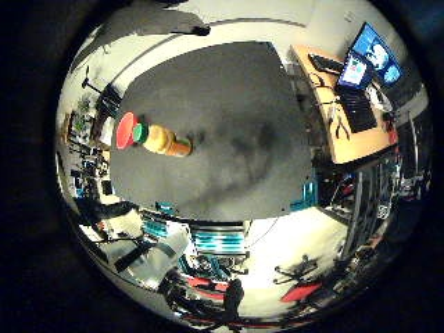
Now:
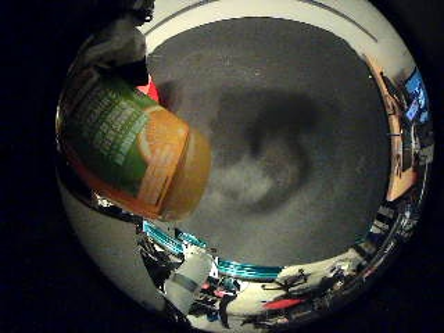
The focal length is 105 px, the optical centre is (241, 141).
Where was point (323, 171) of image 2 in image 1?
[223, 145]
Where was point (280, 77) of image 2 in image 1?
[199, 97]
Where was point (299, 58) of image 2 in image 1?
[213, 80]
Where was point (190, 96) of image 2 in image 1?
[155, 119]
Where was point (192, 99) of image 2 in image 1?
[156, 120]
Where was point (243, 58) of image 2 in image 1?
[181, 90]
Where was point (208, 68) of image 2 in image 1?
[164, 100]
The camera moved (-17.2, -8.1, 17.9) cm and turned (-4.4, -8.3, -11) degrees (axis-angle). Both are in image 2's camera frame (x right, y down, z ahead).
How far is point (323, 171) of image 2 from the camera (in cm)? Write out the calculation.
In image 1: (223, 145)
Lens distortion: too large to triangulate
Depth by eye ≈ 17.0 cm
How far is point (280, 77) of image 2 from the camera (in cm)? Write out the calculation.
In image 1: (199, 97)
Lens distortion: too large to triangulate
Depth by eye ≈ 22.2 cm
